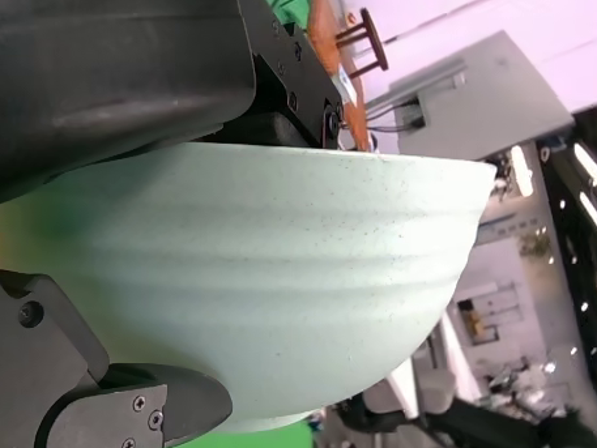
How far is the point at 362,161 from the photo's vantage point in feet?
0.428

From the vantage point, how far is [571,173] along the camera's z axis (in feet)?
17.801

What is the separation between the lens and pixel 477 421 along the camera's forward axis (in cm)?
173.8

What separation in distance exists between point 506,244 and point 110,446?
5770 millimetres

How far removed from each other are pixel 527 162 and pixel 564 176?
15.69 inches

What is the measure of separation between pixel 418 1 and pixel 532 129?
3.089ft

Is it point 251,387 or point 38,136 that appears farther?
point 251,387

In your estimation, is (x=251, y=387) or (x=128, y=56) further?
(x=251, y=387)

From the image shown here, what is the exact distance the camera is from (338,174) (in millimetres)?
128

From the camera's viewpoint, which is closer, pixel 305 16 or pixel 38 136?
pixel 38 136

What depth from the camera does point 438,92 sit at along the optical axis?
1.348 meters

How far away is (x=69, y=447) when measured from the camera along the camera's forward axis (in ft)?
0.315

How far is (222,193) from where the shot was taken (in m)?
0.122

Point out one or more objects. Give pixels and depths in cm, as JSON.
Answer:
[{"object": "bowl", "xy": [272, 284], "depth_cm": 13.1}]

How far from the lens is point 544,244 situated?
5229mm

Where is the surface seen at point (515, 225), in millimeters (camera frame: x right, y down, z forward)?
(2254, 17, 5453)

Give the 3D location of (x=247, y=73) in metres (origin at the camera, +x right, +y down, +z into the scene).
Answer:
(-0.010, -0.030, 0.103)

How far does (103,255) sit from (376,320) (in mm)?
79
